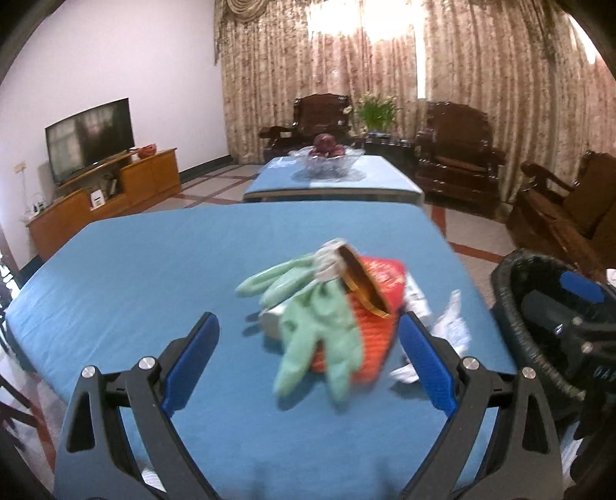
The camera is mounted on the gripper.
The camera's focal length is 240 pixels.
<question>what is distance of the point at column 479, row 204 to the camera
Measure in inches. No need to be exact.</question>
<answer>approximately 65in</answer>
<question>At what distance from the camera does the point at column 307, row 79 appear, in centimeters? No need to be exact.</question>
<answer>approximately 250cm</answer>
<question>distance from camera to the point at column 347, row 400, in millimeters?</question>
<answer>approximately 196mm</answer>
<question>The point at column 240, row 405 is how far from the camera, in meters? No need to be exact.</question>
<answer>approximately 0.19m</answer>
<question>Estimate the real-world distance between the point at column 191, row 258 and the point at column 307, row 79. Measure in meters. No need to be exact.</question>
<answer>approximately 3.09m</answer>
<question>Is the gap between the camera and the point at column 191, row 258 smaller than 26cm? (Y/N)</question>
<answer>N</answer>
